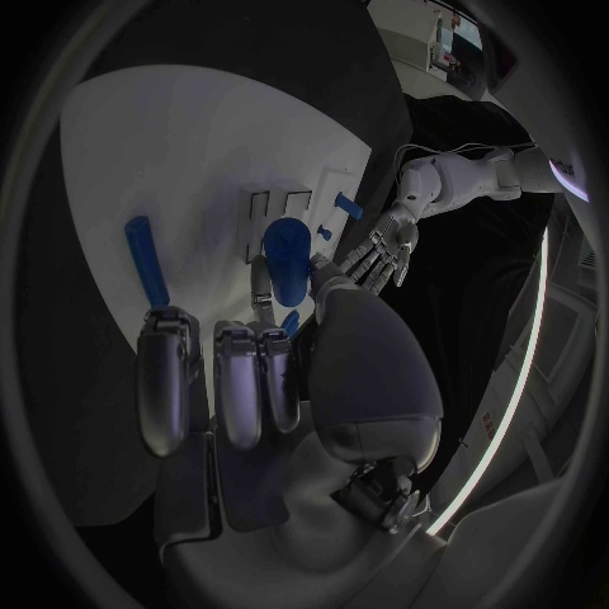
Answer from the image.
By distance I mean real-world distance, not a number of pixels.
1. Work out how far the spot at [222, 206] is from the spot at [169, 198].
About 4.1 cm.
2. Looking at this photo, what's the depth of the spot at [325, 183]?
About 19.9 cm.
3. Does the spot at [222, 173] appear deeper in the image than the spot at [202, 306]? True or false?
False.
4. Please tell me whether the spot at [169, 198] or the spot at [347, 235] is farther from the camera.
The spot at [347, 235].
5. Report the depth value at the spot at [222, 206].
About 11.2 cm.
